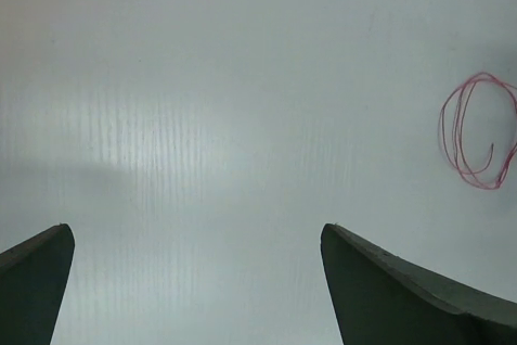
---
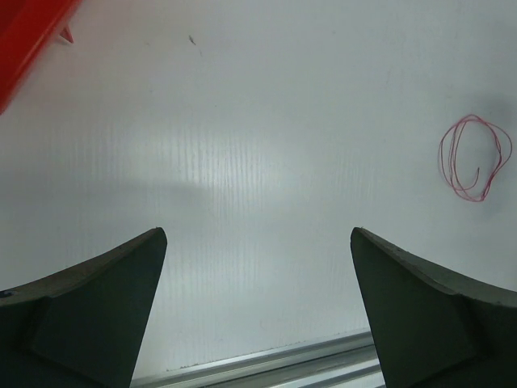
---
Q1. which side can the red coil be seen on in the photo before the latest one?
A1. right

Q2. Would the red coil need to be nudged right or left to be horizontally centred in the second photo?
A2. left

